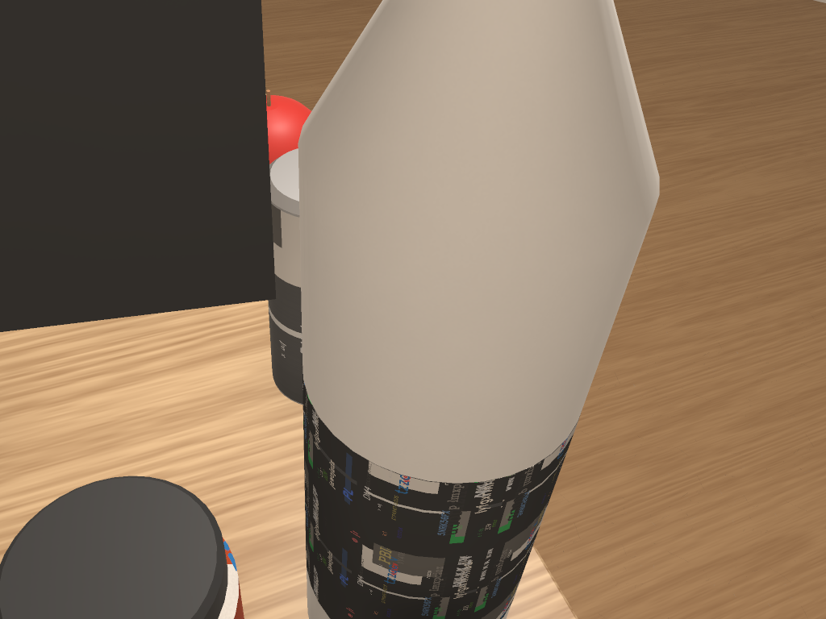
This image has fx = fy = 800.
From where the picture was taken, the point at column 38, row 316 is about 30.8 cm away.
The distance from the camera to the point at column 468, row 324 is 17.6 cm.
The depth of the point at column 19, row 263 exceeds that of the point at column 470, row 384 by 9.9 cm.
